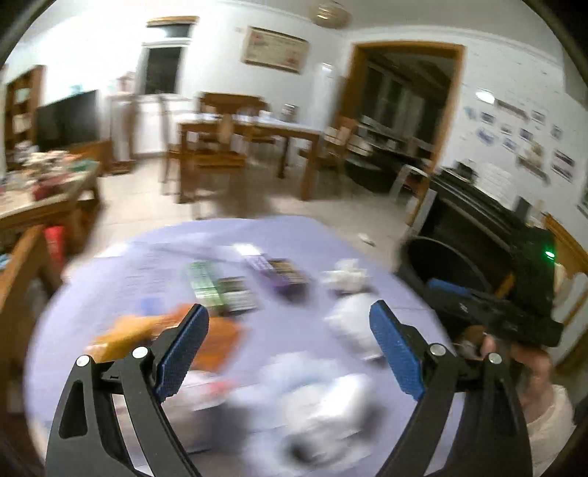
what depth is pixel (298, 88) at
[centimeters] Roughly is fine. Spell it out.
Three hundred four centimetres.

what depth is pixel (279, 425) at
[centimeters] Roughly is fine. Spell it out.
Fifteen centimetres.

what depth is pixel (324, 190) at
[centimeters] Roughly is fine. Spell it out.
Two hundred eighty-three centimetres.

